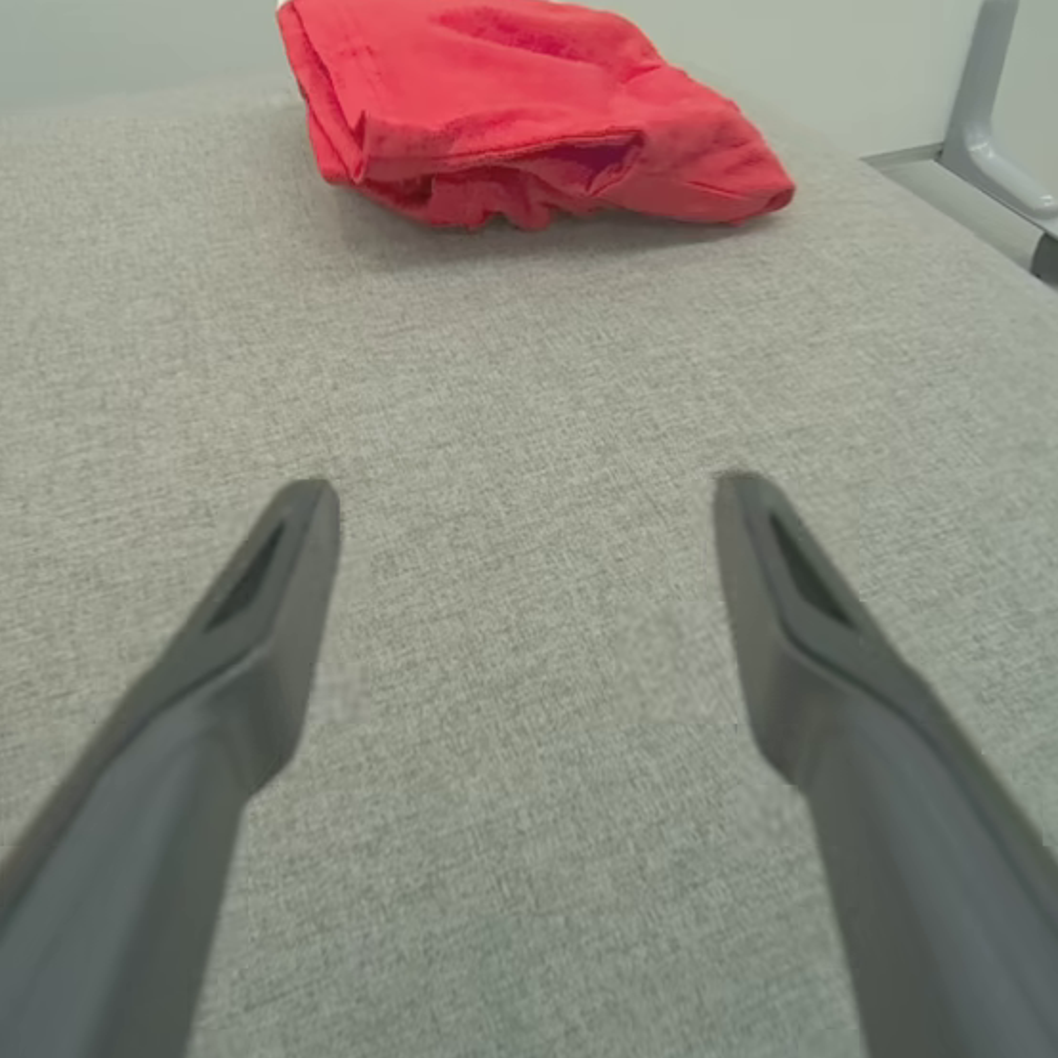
From the lens, the garment @ (497, 102) is about 286 millimetres away.
In the real world, the longest dimension of the garment @ (497, 102) is about 155 millimetres.
